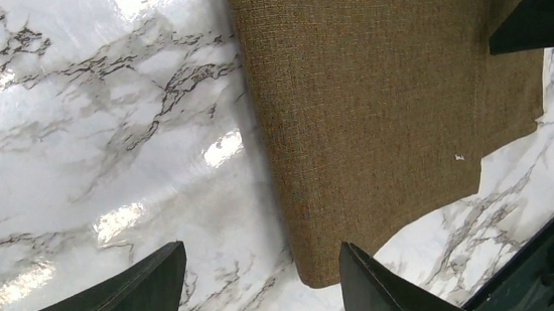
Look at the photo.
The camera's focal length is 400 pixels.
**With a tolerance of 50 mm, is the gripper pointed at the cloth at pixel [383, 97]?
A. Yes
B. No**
B

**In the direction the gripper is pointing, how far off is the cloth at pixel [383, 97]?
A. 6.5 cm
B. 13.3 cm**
B

